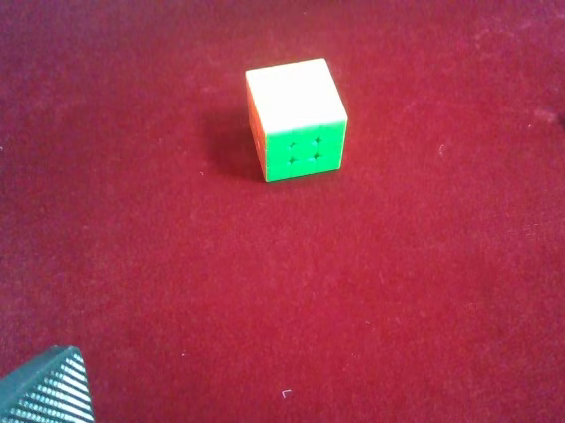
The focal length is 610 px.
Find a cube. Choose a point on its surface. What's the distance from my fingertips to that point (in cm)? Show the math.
Where the fingertips would meet: at (340, 381), depth ≈ 12.0 cm
Cube: at (297, 118), depth ≈ 39.3 cm
Forward = object depth − fingertip depth = 39.3 − 12.0 = 27.3 cm
Right of the fingertips ≈ -1.9 cm
Down from the fingertips ≈ -10.6 cm
Distance = √(forward² + right² + down²) = √(27.3² + (-1.9)² + (-10.6)²) = 29.3 cm
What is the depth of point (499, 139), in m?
0.47
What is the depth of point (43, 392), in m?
0.10
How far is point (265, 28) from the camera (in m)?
0.52
